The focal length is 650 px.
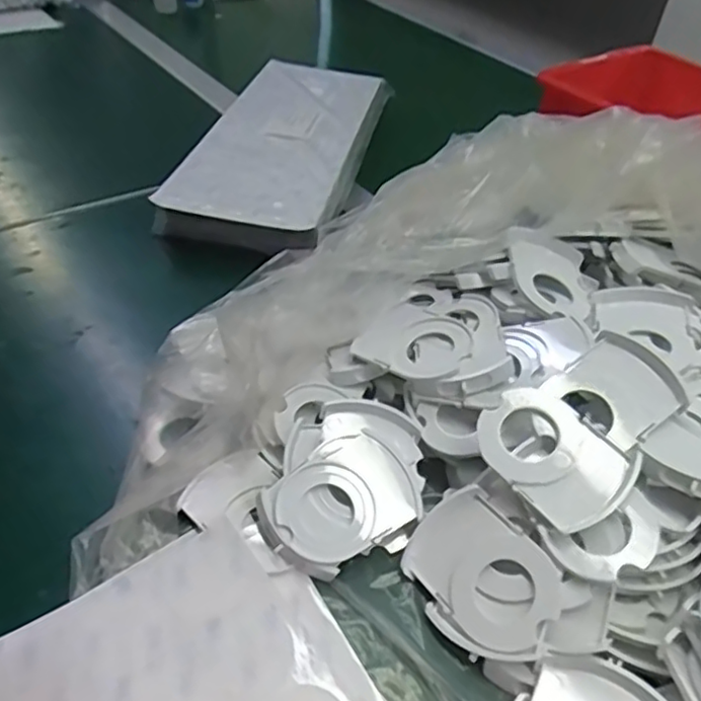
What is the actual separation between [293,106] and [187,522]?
0.447 meters

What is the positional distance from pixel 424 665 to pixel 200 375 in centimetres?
19.7

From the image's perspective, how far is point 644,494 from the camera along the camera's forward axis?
0.332 metres

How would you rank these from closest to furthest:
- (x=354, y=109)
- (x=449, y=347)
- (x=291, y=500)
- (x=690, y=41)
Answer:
(x=291, y=500) < (x=449, y=347) < (x=354, y=109) < (x=690, y=41)

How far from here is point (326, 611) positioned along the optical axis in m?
0.325

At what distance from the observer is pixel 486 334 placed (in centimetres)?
39.9

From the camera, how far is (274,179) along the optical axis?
55.8cm

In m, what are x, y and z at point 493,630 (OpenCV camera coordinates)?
(0.069, 0.134, 0.309)

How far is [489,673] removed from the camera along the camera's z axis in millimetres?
306

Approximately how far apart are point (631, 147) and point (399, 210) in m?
0.171

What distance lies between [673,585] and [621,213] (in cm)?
25.5

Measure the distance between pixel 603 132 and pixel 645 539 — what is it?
0.979ft

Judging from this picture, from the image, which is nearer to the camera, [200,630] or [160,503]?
[200,630]

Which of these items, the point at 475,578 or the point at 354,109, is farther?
the point at 354,109

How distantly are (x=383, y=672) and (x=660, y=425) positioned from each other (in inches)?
7.41

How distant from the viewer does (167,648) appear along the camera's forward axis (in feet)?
0.993

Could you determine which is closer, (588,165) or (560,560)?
(560,560)

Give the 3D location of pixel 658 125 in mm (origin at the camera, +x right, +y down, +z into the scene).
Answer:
(222, -162, 465)

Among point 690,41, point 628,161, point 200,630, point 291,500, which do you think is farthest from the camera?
point 690,41

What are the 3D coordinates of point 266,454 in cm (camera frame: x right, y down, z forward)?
(-4.9, 6.1, 38.3)

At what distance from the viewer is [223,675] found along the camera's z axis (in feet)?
0.976

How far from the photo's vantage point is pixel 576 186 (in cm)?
45.8

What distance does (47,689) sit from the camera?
0.931 feet
